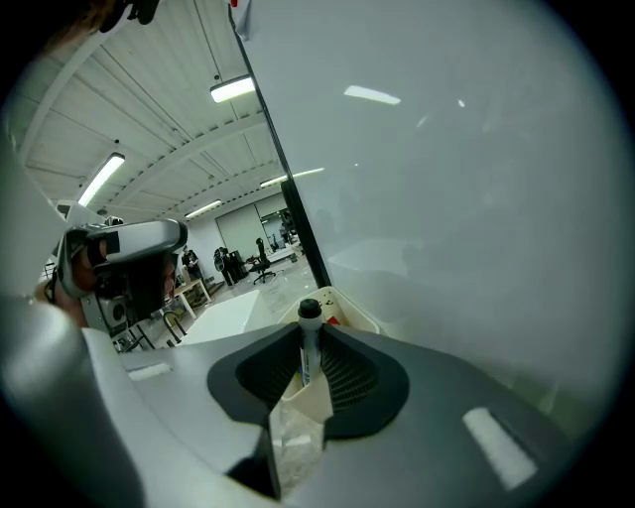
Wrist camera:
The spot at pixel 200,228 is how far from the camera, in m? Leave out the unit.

3.68

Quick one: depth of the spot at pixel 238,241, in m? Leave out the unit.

3.95

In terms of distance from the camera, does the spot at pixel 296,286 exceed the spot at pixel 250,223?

nope

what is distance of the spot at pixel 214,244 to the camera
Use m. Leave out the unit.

3.87

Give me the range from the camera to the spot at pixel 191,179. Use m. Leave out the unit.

2.49

